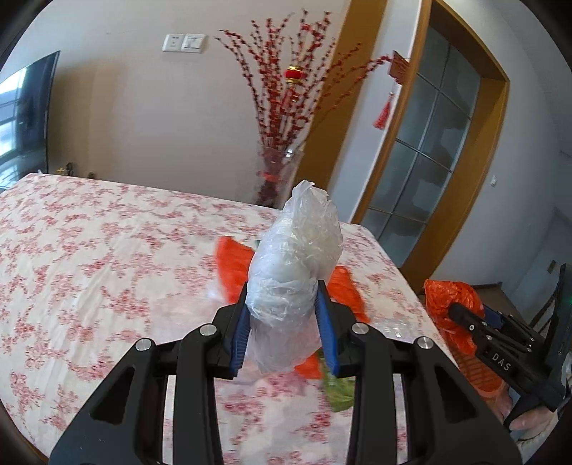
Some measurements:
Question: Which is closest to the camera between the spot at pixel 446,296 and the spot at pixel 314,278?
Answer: spot at pixel 314,278

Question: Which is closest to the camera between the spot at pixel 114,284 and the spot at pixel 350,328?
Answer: spot at pixel 350,328

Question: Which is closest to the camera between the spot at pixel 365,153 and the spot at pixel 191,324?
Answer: spot at pixel 191,324

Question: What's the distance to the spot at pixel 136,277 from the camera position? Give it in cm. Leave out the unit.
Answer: 25.3

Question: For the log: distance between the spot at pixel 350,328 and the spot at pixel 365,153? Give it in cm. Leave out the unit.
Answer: 101.3

